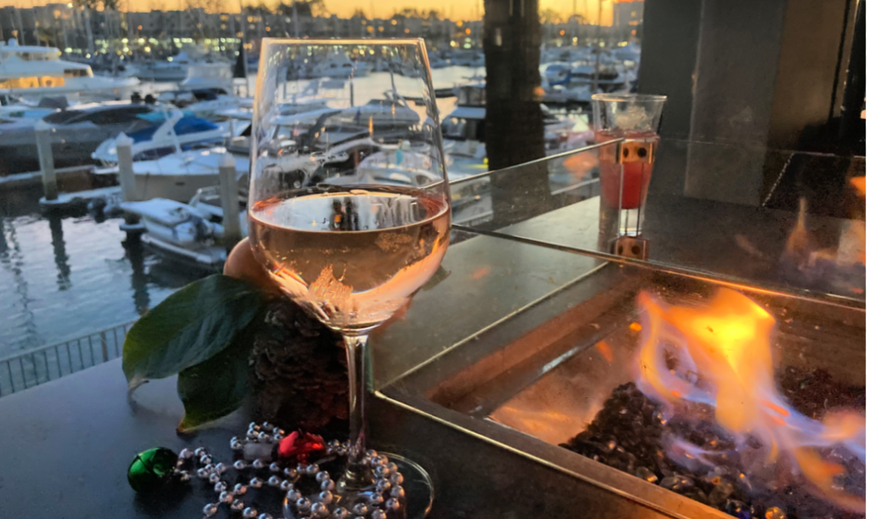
The estimated depth of the tall drinking glass at (625, 158) from the camera is 74.1 centimetres.
Measured from the camera, the wine glass stem is 47.3 centimetres away.
The depth of the pine cone at (300, 373) exceeds that of the rim of wine glass at (345, 41) by 9.0 centimetres.
The point at (413, 326) lies at roughly 56.5 centimetres from the camera.
